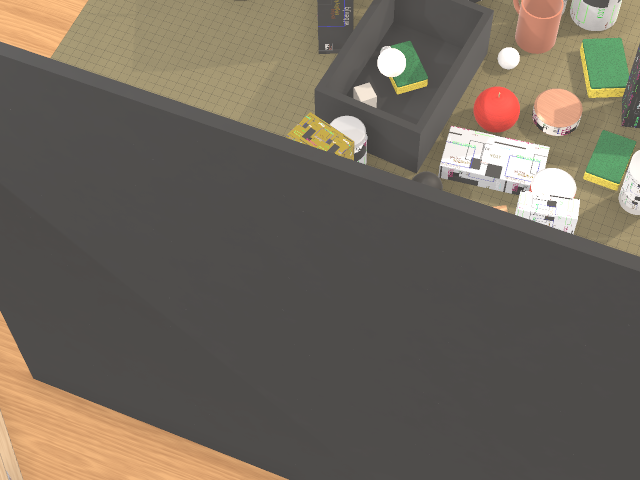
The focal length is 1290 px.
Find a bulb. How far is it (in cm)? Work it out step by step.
Position in the image: (391, 62)
Edges: (378, 57), (404, 67)
Apparent size = sqrt((404 - 378)**2 + (67 - 57)**2) = 28 px
Actual size ~ 4.9 cm
Distance from the camera = focal length * actual size / apparent size = 1290 * 4.9 / 28 = 225.8 cm
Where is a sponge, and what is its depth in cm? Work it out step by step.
Position in the image: (609, 160)
Edges: (593, 153), (626, 167)
Apparent size = sqrt((626 - 593)**2 + (167 - 153)**2) = 36 px
Actual size ~ 6.1 cm
Distance from the camera = focal length * actual size / apparent size = 1290 * 6.1 / 36 = 218.6 cm
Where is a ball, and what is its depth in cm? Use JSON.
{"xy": [508, 58], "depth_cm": 233.7}
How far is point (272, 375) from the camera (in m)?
2.294
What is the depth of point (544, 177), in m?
2.117
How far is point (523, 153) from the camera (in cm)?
222.8
